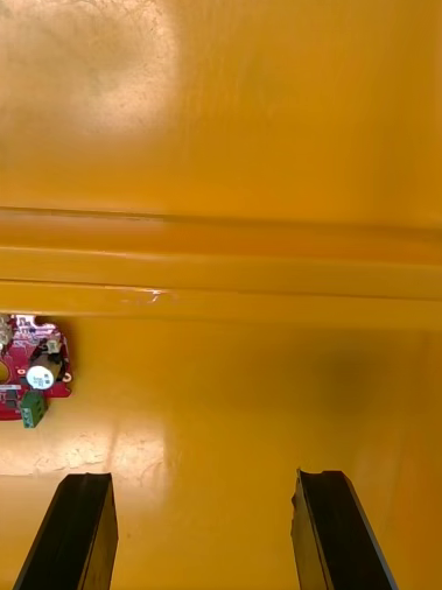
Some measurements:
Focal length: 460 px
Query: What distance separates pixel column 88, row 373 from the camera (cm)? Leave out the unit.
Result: 27.3
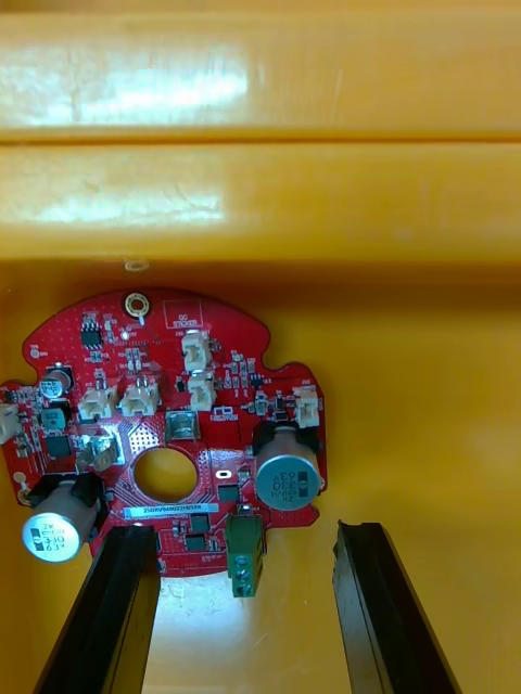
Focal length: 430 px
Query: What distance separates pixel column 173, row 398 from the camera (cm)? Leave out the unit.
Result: 11.5
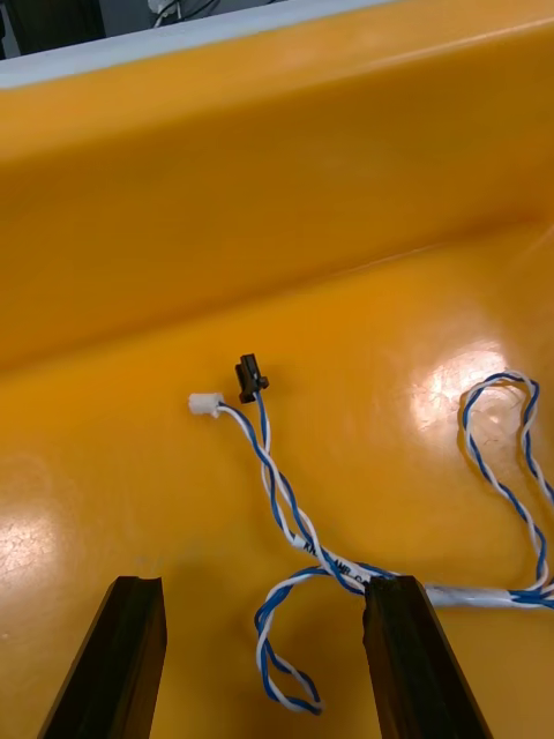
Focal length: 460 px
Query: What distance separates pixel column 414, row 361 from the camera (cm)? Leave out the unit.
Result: 13.3
